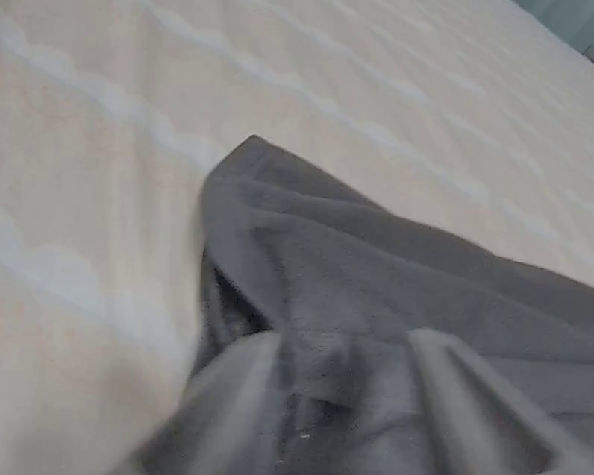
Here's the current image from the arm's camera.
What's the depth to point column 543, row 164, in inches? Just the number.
12.7
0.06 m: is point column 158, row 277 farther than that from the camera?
yes
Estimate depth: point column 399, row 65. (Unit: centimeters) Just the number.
28.8
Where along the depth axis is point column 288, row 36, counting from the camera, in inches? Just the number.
9.4
